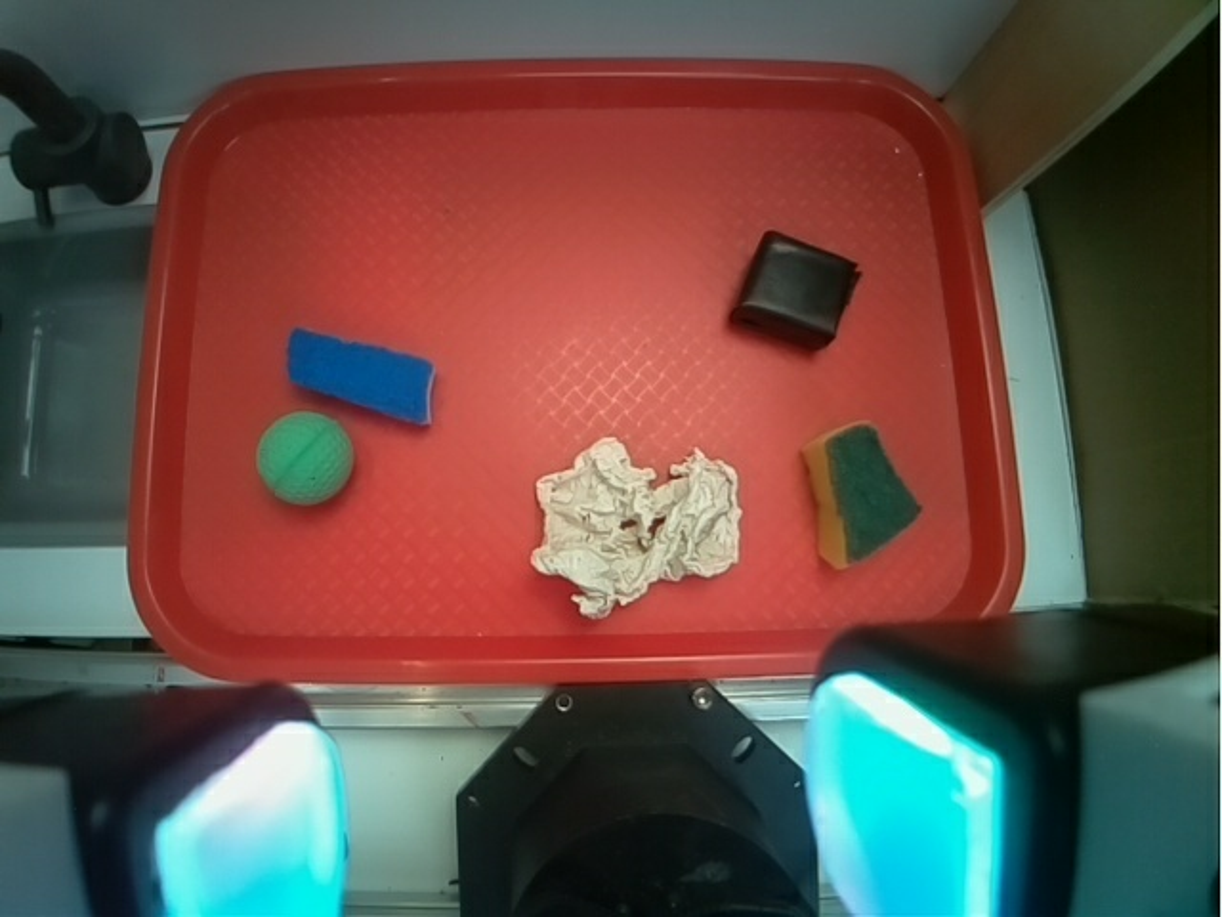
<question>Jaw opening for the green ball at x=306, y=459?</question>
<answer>About 1.5in.</answer>
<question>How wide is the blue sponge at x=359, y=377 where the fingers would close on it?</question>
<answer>About 1.1in.</answer>
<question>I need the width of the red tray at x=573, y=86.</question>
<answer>About 16.3in.</answer>
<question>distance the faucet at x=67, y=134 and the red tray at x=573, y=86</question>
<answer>About 10.1in.</answer>
